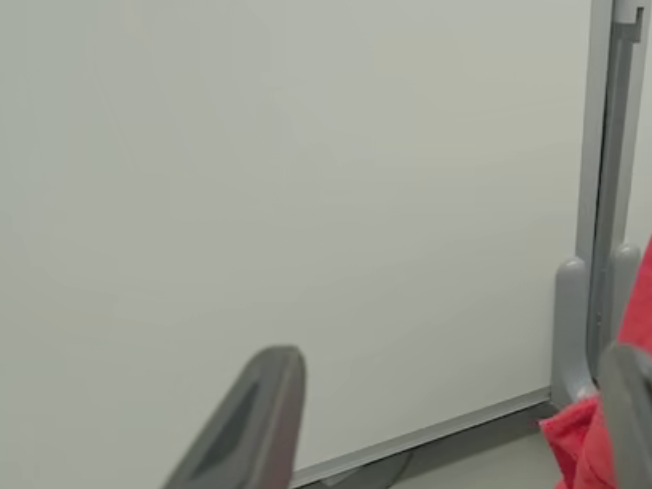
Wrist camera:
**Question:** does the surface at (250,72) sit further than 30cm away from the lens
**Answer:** yes

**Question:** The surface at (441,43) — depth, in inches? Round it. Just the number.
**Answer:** 28

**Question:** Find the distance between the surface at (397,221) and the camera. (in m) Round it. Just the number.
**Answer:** 0.75

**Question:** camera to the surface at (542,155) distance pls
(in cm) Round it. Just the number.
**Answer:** 78

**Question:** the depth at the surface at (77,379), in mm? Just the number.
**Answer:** 693

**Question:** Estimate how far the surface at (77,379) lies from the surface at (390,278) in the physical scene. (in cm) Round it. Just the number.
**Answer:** 29

